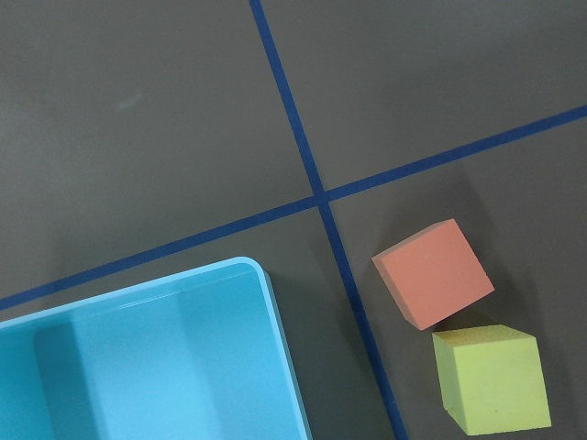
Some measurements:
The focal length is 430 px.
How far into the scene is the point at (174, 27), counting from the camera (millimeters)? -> 402 mm
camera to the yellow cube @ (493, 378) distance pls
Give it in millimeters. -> 311 mm
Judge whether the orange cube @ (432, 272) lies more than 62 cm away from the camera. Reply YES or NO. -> NO
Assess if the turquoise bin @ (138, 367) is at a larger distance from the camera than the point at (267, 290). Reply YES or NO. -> YES
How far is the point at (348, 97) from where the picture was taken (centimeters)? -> 39.0 cm
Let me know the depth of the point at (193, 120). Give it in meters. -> 0.395 m
